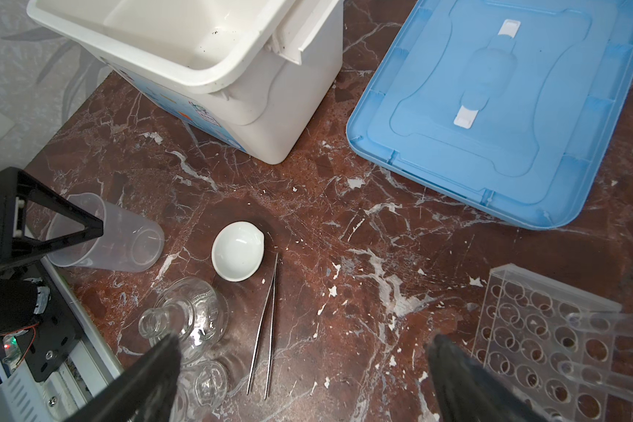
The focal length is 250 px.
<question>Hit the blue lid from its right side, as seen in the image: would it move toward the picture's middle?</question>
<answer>yes</answer>
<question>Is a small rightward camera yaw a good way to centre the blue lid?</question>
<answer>yes</answer>
